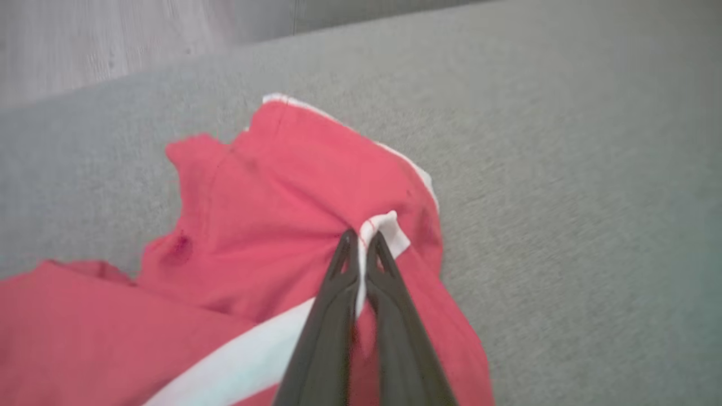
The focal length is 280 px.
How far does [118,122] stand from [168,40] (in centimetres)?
63.0

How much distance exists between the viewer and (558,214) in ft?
0.514

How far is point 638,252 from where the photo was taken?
15.5 cm

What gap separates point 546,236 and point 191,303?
182 mm

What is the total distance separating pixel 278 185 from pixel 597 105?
0.224 metres

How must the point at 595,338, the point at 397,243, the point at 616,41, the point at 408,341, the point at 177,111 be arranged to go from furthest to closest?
the point at 616,41 → the point at 177,111 → the point at 595,338 → the point at 397,243 → the point at 408,341

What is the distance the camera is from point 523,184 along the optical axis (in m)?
0.161

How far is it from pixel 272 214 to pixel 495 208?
0.390ft

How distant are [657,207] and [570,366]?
0.121 m

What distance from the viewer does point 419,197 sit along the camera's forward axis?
119 mm

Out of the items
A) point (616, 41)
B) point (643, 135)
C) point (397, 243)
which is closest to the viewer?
point (397, 243)

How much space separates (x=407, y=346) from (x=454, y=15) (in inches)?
9.95

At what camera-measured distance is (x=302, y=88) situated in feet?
0.574

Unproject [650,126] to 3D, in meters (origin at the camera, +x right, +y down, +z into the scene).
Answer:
(0.209, -0.064, 0.188)

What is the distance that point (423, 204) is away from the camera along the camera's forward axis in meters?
0.121

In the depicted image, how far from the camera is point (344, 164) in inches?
5.03

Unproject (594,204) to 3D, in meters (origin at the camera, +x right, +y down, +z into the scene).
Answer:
(0.141, -0.006, 0.161)

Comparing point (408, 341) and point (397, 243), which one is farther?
point (397, 243)

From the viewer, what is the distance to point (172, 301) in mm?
116

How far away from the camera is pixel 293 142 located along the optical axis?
139mm

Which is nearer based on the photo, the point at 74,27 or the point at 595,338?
the point at 595,338

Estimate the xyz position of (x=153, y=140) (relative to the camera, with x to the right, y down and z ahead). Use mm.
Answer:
(-118, -43, 154)

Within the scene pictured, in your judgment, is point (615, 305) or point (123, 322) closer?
point (123, 322)
